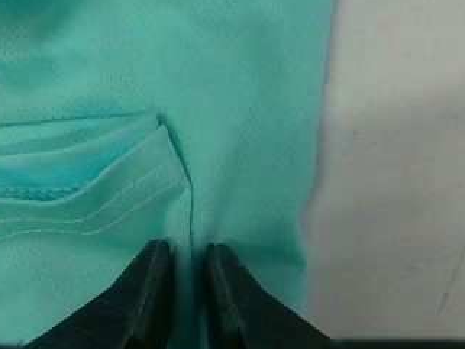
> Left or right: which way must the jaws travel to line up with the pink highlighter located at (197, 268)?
no pink highlighter in view
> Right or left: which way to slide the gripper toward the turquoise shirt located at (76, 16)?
left
